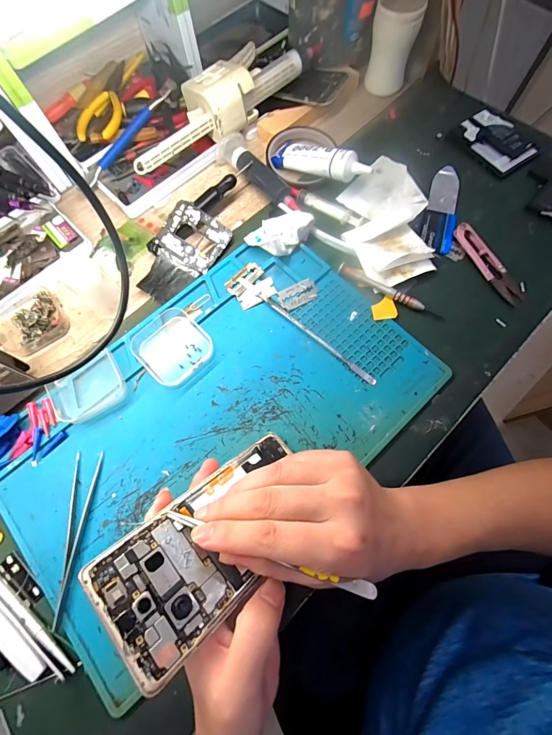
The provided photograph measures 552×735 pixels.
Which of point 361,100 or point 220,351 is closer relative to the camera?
point 220,351

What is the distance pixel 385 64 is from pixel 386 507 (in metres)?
0.512

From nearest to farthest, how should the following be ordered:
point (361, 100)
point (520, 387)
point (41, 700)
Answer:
point (41, 700), point (361, 100), point (520, 387)

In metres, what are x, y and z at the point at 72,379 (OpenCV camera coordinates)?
(-0.196, 0.011, 0.315)

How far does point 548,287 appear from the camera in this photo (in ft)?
1.118

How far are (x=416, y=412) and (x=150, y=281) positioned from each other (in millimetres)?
297

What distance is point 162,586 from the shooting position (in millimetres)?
193

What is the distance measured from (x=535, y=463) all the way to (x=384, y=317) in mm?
181

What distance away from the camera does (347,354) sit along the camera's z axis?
1.045ft

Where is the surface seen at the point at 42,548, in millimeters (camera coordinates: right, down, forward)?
(-194, 151, 272)

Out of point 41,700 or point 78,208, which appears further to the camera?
point 78,208

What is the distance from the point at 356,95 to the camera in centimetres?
44.1

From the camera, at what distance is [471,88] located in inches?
16.66

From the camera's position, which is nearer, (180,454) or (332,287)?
(180,454)

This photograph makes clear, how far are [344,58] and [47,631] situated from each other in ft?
2.214

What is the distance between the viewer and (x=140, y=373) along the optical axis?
12.58 inches

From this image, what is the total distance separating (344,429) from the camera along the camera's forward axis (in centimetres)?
29.4

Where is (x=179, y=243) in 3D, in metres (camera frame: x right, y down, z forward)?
(-0.104, -0.134, 0.355)

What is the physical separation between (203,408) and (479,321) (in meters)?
0.285

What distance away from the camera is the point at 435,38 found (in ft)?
1.293

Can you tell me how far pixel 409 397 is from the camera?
0.300 metres

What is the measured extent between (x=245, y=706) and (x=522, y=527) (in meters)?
0.224

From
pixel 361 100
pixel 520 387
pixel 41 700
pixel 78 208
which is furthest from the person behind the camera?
pixel 520 387
